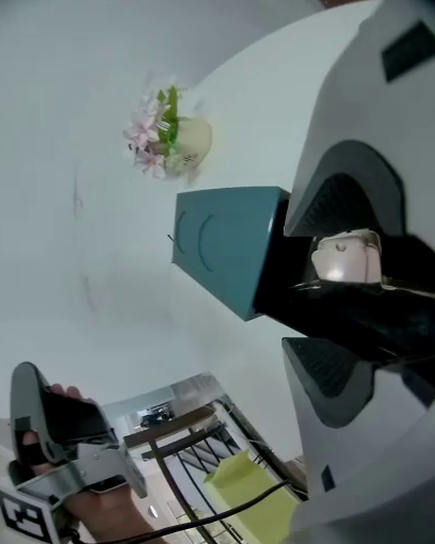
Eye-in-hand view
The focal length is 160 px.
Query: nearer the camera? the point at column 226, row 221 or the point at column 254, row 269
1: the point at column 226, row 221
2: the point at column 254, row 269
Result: 2
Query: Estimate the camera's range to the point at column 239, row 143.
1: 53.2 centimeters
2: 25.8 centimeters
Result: 2
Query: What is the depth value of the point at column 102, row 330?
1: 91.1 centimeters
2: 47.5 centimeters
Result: 2
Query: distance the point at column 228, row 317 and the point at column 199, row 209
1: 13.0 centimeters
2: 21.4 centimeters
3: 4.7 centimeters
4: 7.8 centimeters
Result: 2
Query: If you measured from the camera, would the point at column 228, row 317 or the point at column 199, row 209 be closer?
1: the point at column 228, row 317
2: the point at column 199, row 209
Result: 2
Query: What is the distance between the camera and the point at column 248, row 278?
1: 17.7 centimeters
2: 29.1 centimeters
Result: 1
